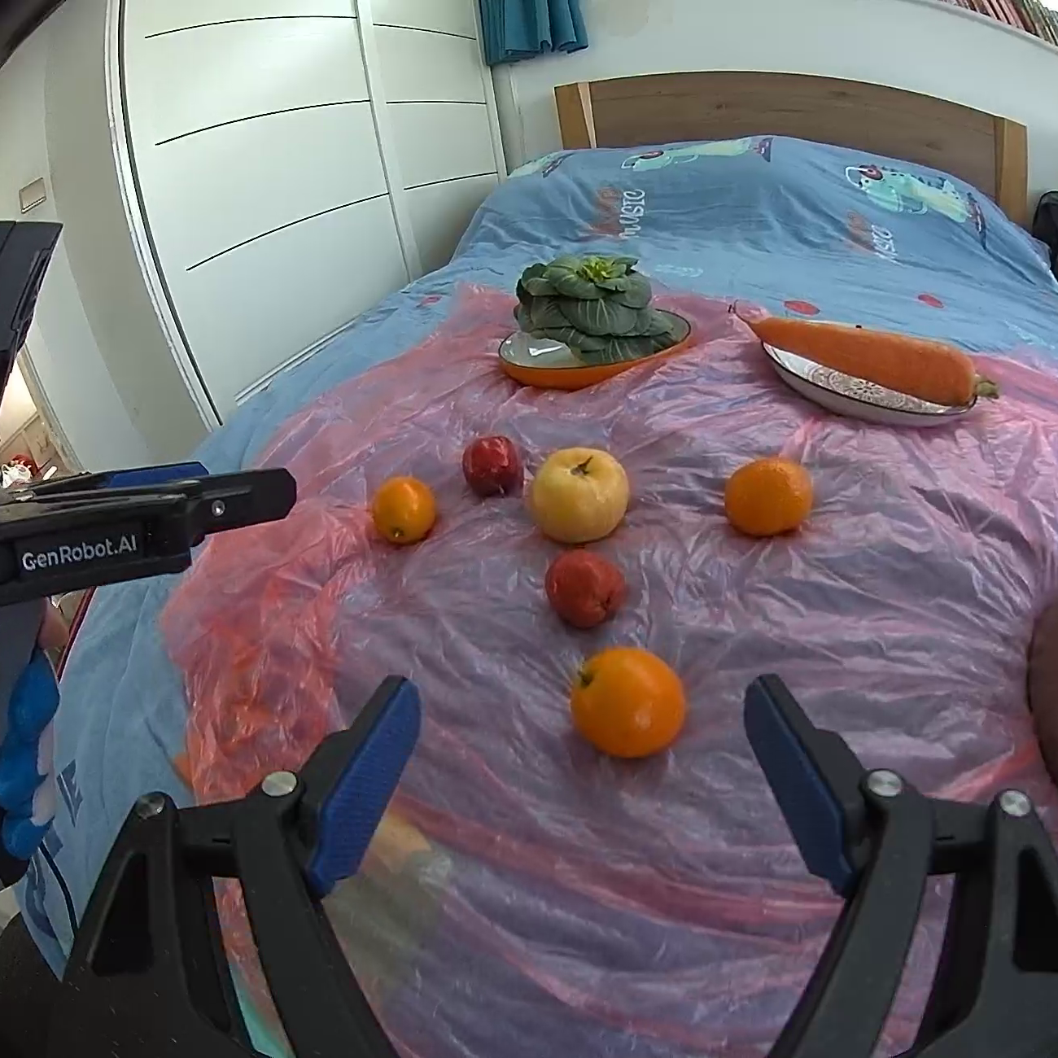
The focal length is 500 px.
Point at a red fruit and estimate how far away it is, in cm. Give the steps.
Location: (490, 461)
Endpoints: (488, 436), (496, 495)
Apparent size = √((496 - 488)² + (495 - 436)²) = 60 px
Physical size ≈ 3.6 cm
Distance = focal length · physical size / apparent size = 500 · 3.6 / 60 = 30.0 cm
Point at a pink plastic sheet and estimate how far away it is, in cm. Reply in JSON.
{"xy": [544, 898], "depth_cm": 13.5}
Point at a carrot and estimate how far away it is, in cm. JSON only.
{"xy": [937, 373], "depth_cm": 29.0}
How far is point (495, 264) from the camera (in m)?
0.810
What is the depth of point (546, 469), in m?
0.258
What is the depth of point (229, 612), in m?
0.227
